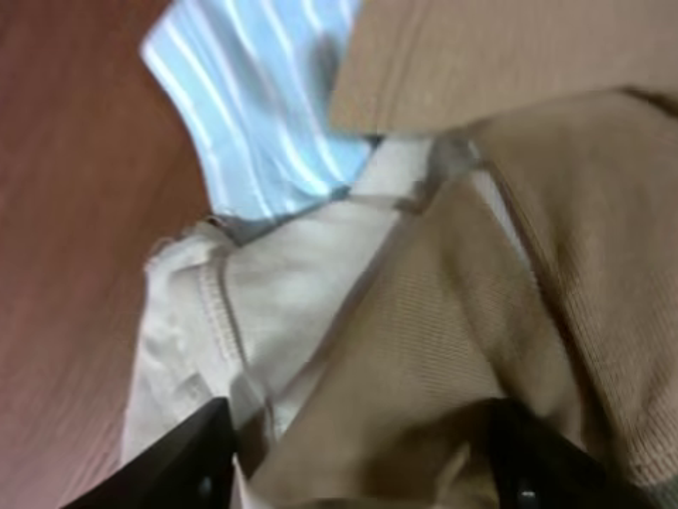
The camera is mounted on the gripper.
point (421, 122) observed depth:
3.5 in
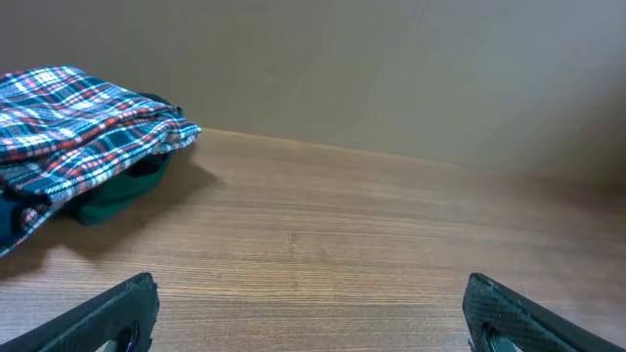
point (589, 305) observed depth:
15.4 in
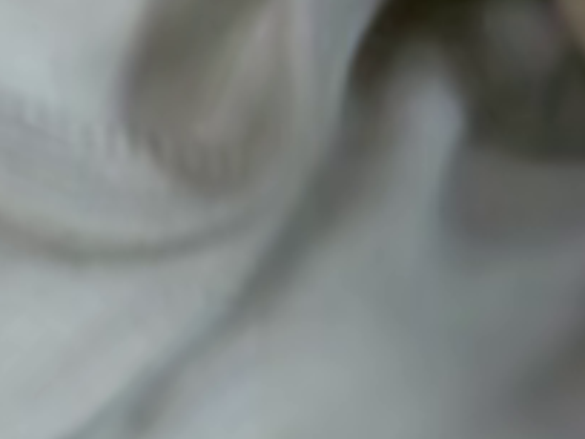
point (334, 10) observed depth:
3.5 in
